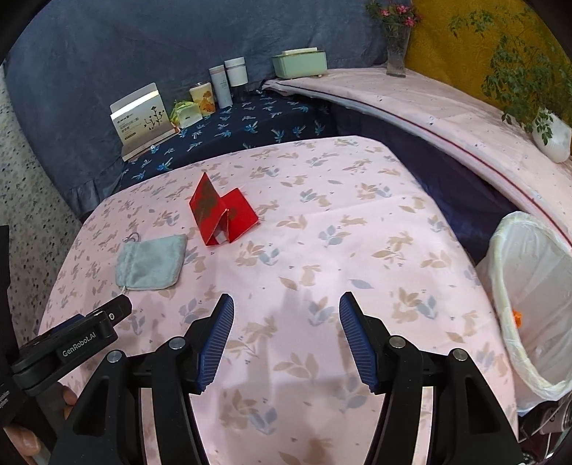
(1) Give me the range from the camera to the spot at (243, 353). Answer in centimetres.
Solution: 16.5
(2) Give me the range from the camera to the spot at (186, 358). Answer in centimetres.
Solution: 6.8
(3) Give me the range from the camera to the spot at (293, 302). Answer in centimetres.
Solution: 19.2
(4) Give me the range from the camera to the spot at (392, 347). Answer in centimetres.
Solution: 6.9
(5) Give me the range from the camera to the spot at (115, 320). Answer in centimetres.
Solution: 13.1
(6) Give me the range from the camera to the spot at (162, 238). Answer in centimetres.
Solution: 26.5
